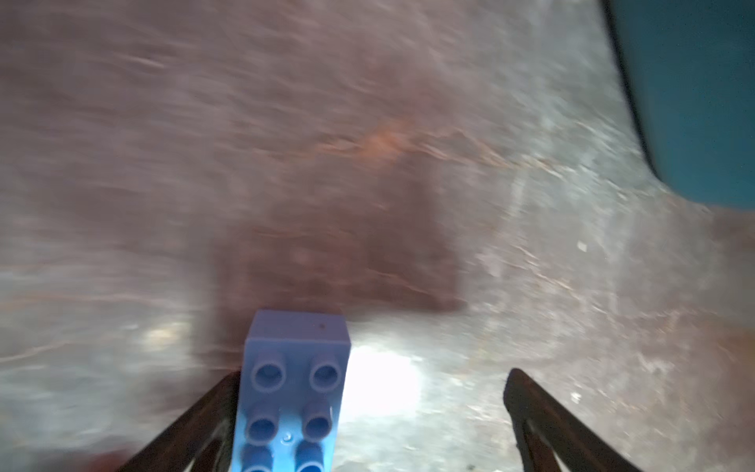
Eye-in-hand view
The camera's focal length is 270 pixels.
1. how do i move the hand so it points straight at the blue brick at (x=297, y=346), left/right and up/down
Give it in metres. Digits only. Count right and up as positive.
[-0.023, 0.022]
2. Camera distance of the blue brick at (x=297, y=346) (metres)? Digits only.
0.081
